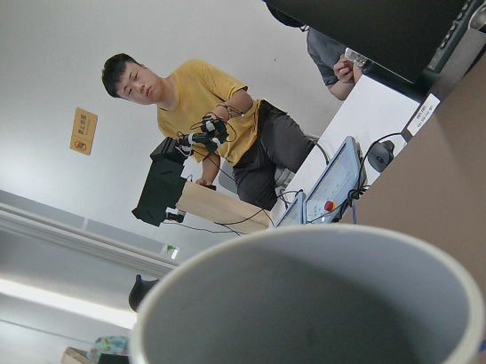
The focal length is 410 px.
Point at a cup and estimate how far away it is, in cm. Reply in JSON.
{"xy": [336, 324], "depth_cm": 14.8}
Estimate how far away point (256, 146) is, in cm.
207.0
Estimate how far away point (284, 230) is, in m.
0.140
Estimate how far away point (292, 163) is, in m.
1.875
